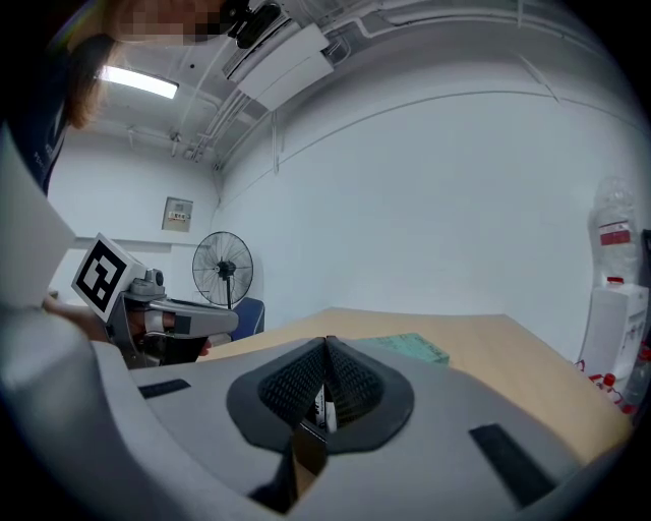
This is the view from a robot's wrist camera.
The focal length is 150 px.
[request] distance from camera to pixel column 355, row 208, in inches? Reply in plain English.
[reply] Along the camera's viewing axis, pixel column 355, row 208 is 36.2 in out.
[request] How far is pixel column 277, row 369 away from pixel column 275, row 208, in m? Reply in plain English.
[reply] The straight-line distance between pixel column 277, row 369 and pixel column 275, row 208 is 1.496 m.
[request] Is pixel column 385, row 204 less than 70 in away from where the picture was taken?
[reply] yes
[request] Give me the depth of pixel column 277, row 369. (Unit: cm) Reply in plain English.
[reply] The camera is separated from pixel column 277, row 369 by 6.4 cm.
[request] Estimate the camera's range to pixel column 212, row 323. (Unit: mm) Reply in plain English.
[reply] From the viewpoint of this photo, pixel column 212, row 323 is 138 mm away.
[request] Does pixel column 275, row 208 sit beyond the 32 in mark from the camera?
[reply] yes
